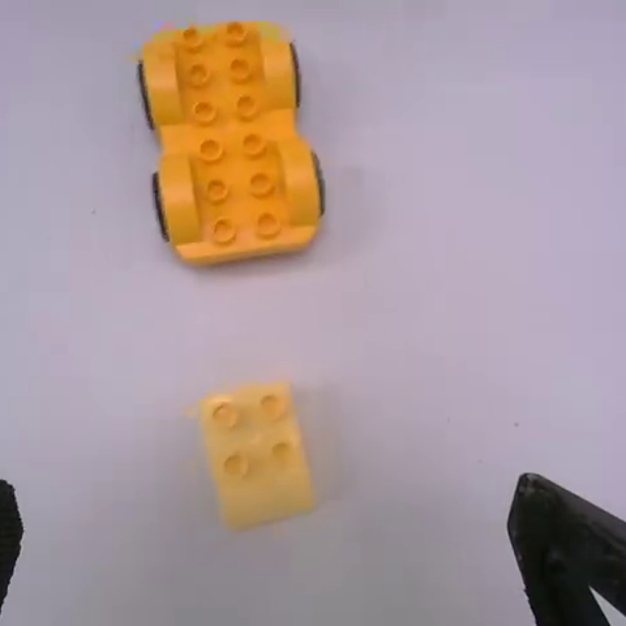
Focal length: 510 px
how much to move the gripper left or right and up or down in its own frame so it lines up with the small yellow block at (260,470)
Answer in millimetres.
1 millimetre left, then 47 millimetres down
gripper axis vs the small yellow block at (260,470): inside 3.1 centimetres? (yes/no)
no
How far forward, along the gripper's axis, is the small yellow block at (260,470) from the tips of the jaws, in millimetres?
61 millimetres
